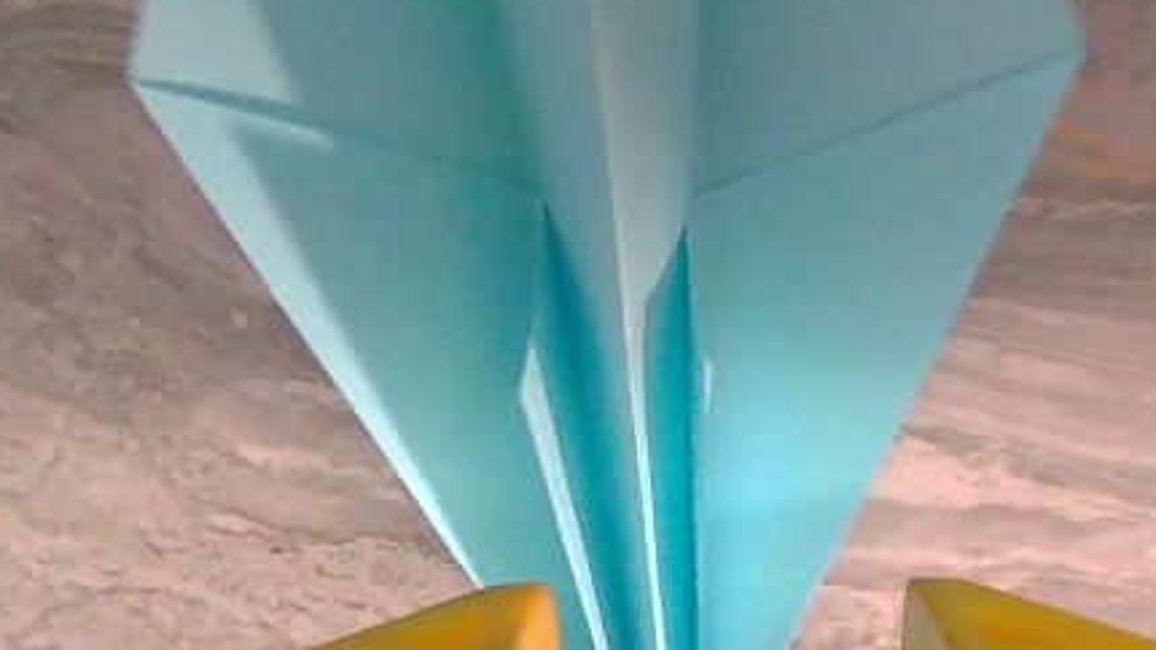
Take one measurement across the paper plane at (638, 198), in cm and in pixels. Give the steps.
Real span: about 9.5 cm
Edges: (139, 92), (978, 271)
Span in pixels = sqrt((978 - 139)^2 + (271 - 92)^2) = 858 px
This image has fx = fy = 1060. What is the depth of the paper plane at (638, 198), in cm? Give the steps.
Depth = focal length * real span / span in pixels = 1060 * 9.5 / 858 = 11.7 cm
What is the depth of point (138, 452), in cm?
15.1
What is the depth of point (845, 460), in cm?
13.4
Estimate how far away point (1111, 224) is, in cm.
15.2
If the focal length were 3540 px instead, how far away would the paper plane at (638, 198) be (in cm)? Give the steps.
Depth = focal length * real span / span in pixels = 3540 * 9.5 / 858 = 39.2 cm
